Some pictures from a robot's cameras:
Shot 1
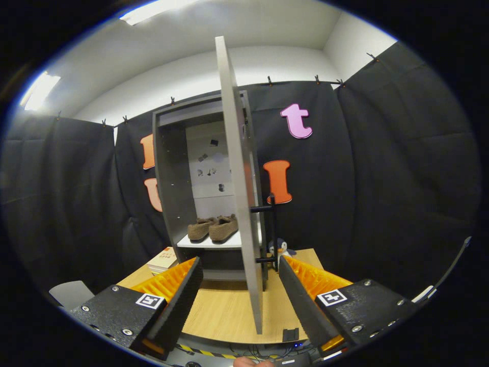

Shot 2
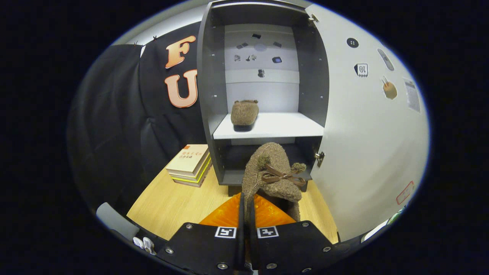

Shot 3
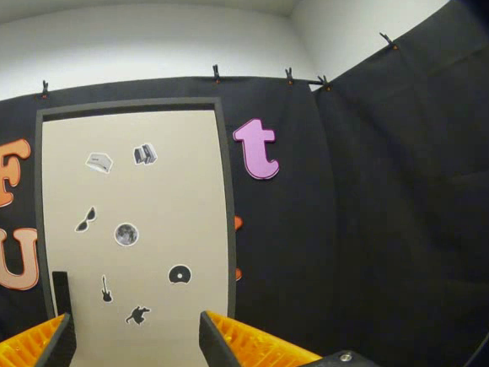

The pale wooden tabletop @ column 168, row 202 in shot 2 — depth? ~40.1cm
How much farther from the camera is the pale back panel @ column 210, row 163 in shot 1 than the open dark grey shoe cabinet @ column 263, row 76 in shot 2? 35.6cm
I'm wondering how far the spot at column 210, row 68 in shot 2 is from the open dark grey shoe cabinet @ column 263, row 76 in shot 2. ~27.8cm
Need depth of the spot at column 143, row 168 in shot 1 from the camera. ~107.1cm
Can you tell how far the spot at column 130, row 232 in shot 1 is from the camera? ~103.4cm
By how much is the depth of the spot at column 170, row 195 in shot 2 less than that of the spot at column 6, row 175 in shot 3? 33.0cm
